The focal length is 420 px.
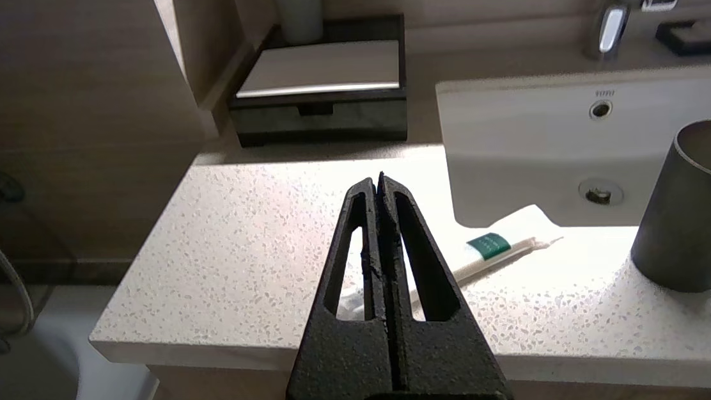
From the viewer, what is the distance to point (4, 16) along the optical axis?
469 mm

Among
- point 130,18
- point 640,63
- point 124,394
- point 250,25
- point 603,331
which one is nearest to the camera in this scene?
point 603,331

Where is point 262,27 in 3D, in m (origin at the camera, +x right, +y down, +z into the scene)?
(-0.159, -0.294, 0.710)

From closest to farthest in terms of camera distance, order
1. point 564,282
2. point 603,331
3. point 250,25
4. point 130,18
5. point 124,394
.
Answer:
point 603,331 → point 564,282 → point 130,18 → point 124,394 → point 250,25

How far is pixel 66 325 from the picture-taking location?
635mm

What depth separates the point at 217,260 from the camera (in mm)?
395

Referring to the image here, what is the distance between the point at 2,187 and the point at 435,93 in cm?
70.7

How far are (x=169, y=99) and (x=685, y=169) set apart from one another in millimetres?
532

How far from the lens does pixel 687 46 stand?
1.951 feet

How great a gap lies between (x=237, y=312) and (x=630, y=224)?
53.4cm

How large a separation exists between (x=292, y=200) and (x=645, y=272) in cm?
32.6

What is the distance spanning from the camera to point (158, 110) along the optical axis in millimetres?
541

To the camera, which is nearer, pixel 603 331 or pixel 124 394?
pixel 603 331

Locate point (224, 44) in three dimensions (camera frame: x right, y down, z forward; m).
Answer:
(-0.199, -0.236, 0.630)

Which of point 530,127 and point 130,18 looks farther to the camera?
point 530,127

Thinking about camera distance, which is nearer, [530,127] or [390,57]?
[390,57]

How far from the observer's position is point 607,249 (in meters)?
0.359

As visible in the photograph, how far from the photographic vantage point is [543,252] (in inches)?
14.30

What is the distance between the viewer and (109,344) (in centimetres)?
34.0

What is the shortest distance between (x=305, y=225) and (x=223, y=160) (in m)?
0.174

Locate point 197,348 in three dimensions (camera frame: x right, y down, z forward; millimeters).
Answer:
(-130, 122, 331)

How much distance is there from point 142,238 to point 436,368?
77.1 centimetres

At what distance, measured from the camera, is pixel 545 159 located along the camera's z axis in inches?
26.41
